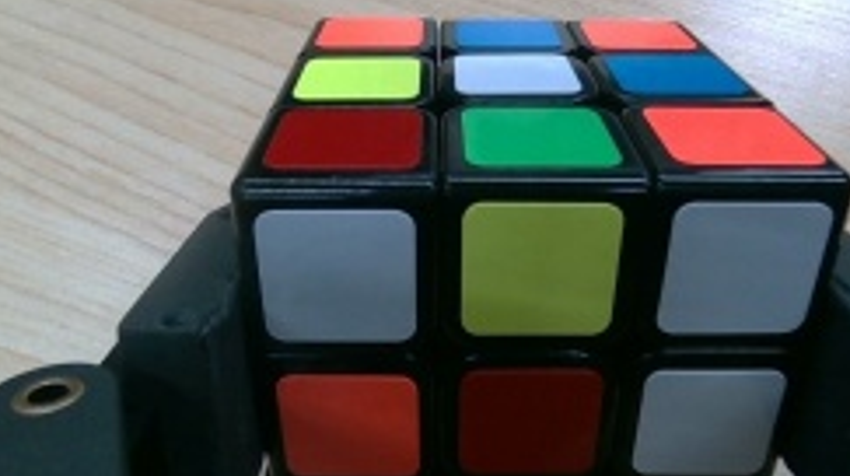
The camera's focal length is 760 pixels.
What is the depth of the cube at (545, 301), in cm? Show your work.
Physical size ≈ 5.4 cm
Opposite edges: (243, 293), (809, 309)
Size in pixels = sqrt((809 - 243)^2 + (309 - 293)^2) = 566 px
Depth = focal length * physical size / size in pixels = 760 * 5.4 / 566 = 7.3 cm
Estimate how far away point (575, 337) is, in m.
0.073
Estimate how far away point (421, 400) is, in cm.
7.6
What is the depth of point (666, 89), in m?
0.085
